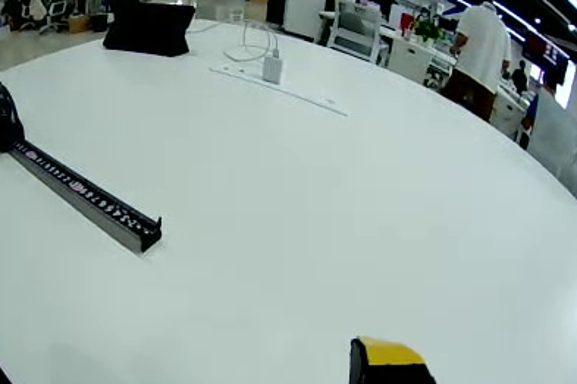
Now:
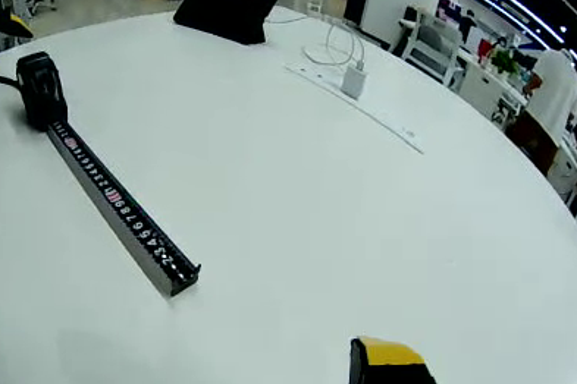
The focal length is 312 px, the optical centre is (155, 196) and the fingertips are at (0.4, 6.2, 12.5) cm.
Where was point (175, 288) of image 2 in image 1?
[145, 244]
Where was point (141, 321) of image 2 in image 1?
[117, 279]
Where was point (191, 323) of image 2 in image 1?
[164, 270]
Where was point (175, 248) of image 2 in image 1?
[137, 213]
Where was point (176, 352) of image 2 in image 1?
[156, 295]
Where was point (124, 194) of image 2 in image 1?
[85, 183]
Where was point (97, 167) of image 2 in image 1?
[59, 168]
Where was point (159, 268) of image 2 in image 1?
[128, 232]
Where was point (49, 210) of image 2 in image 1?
[22, 209]
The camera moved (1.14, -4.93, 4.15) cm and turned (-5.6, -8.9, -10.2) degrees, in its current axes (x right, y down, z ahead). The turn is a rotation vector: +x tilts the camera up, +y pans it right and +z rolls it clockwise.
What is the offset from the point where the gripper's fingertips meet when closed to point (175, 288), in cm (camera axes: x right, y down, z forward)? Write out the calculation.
Match in image 1: (145, 244)
Lens distortion: small
Without the rotation = (145, 244) rotated by (5.6, 8.9, 10.2) degrees = (188, 215)
Parallax in y = 215 - 288 = -73 px
Pixels from centre = 215 - 196 = 19 px
Depth = (focal length * move down - pixels from centre * move ahead) / parallax = (312 * (-4.93) - 19 * 4.15) / (-73) = (-1538.16 - 78.85) / (-73) = -1617.01 / (-73) = 22.2 cm
Right of the camera: about 1.5 cm
Down from the camera: about 6.7 cm
From the fingertips = (right, down, depth) - fingertips = (1.5, 6.7, 22.2) - (0.4, 6.2, 12.5) = (1.1, 0.5, 9.7) cm
Would closing now pinch that exact spot? no
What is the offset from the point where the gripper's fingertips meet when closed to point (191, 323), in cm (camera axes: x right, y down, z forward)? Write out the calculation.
Match in image 1: (164, 270)
Lens distortion: too large to triangulate
Depth by eye: about 20.3 cm
Right of the camera: about 2.5 cm
Down from the camera: about 8.8 cm
From the fingertips = (right, down, depth) - fingertips = (2.5, 8.8, 20.3) - (0.4, 6.2, 12.5) = (2.1, 2.6, 7.8) cm
Would closing now pinch that exact spot? no
